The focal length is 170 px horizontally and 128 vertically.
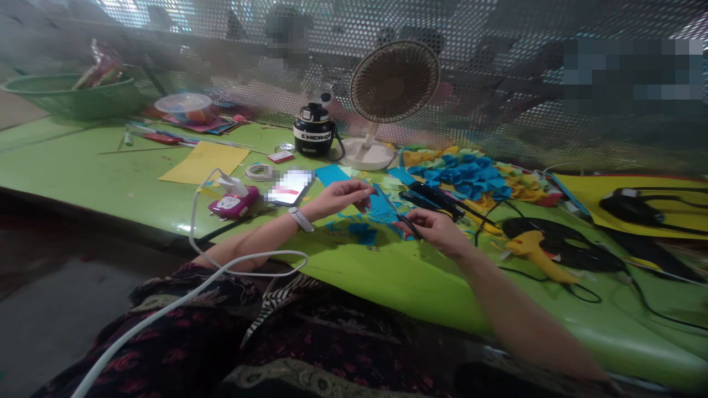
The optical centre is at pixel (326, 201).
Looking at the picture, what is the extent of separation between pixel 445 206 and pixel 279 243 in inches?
14.83

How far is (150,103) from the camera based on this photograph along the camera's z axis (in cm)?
62.9

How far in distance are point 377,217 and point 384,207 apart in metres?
0.046

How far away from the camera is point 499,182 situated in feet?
1.457

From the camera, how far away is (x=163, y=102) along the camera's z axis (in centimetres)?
55.1

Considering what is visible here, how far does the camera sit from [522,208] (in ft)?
1.561

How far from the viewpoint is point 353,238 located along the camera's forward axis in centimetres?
34.6

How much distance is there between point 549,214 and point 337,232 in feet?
1.907

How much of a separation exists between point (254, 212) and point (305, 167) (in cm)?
22.5

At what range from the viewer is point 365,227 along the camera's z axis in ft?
1.123

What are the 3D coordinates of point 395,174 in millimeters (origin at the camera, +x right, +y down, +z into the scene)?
(206, -107, 518)

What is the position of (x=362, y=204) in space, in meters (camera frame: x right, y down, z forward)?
(0.062, 0.008, 0.302)

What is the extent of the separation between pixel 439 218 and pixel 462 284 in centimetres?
14.6

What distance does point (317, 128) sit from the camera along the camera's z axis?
0.470 m

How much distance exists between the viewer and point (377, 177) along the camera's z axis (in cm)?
50.6

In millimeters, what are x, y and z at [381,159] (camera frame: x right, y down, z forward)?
(167, -170, 527)

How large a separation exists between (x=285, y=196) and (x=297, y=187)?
46 millimetres

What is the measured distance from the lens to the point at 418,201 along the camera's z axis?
0.430 m
